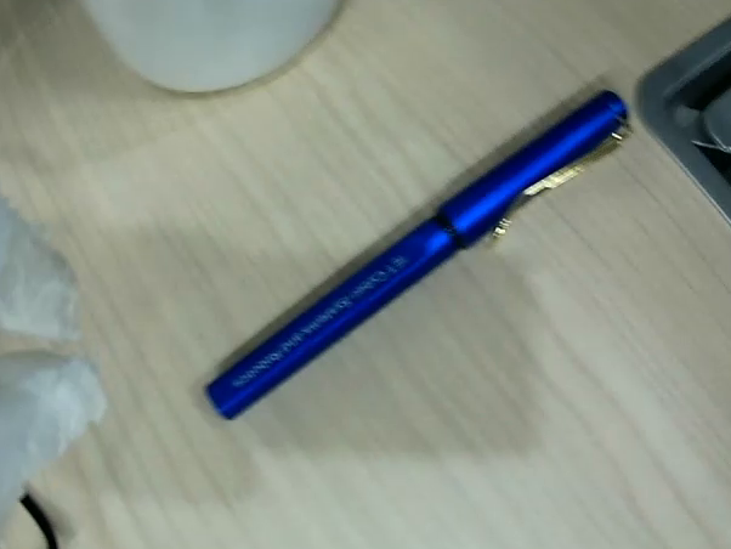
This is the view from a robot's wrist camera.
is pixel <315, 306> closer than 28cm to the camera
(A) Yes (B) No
(A)
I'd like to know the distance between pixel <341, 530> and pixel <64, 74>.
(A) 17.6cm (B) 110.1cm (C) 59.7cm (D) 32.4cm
(A)
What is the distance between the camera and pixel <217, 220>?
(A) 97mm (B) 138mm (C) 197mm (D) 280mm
(C)
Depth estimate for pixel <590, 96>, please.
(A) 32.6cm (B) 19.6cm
(B)
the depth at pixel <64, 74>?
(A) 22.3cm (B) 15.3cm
(A)
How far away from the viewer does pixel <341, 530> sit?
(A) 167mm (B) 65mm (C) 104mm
(A)
